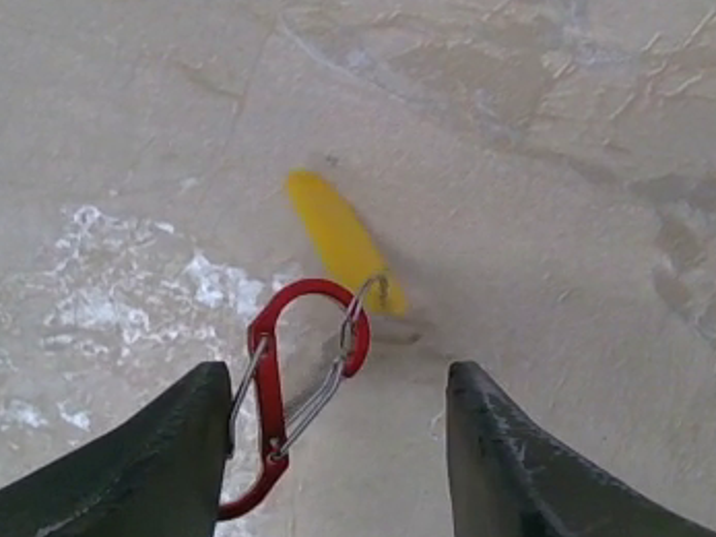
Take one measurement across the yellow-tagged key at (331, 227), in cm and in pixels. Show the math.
Physical size ≈ 4.4 cm
Edges: (295, 170), (387, 315)
Size in pixels = √((387 − 295)² + (315 − 170)²) = 172 px
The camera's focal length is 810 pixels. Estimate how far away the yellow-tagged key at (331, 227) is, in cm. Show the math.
Depth = focal length × physical size ÷ size in pixels = 810 × 4.4 ÷ 172 = 20.7 cm
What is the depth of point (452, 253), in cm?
20.8
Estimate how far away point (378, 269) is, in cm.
20.5
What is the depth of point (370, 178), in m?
0.21
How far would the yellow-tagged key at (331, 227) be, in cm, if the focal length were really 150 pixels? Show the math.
Depth = focal length × physical size ÷ size in pixels = 150 × 4.4 ÷ 172 = 3.8 cm
